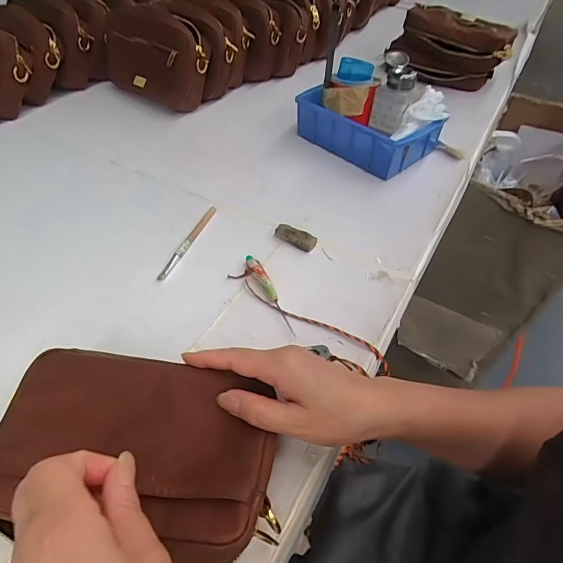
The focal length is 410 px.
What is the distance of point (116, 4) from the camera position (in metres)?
0.77

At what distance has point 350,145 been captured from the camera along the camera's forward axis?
1.938ft

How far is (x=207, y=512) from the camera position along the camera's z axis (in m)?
0.25

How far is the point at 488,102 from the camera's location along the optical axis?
790 mm

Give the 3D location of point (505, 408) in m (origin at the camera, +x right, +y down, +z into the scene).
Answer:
(0.183, 0.104, 0.332)

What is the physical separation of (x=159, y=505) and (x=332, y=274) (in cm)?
29.4

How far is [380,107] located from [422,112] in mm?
63

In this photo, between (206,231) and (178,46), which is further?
(178,46)

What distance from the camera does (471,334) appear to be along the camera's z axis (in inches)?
35.26

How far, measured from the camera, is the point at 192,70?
2.242ft

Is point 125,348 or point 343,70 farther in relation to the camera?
point 343,70

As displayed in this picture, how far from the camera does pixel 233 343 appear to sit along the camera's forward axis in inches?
15.80

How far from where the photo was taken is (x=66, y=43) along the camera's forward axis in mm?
711

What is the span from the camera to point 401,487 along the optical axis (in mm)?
449

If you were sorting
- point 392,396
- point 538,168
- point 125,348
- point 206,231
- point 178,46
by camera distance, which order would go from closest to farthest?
point 392,396 < point 125,348 < point 206,231 < point 178,46 < point 538,168

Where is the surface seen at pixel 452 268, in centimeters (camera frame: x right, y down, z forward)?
(33.0, -2.5, 78.3)

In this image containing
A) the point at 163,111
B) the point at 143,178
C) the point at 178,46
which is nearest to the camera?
the point at 143,178

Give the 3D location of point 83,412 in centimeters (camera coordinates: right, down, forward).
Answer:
(-13.9, 9.2, 28.6)

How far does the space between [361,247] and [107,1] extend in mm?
703

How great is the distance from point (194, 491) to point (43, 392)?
0.13 metres

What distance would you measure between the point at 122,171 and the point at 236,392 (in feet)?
1.49

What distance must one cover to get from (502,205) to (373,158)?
271 mm

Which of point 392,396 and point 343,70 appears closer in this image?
point 392,396
